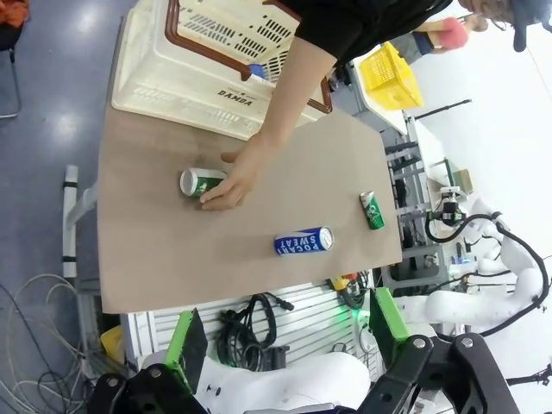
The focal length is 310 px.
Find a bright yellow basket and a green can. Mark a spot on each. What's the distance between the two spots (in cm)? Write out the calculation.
Bright yellow basket: pixel (390, 79), depth: about 128.0 cm
Green can: pixel (196, 180), depth: about 53.4 cm
Difference in the image plane: about 85.9 cm
Depth difference = 128.0 - 53.4 = 74.6 cm
Total distance = sqrt(difference in the image plane^2 + depth difference^2) = sqrt(85.9^2 + 74.6^2) = 113.8 cm
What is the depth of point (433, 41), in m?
2.648
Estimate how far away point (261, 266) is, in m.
0.678
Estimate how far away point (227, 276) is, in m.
0.606
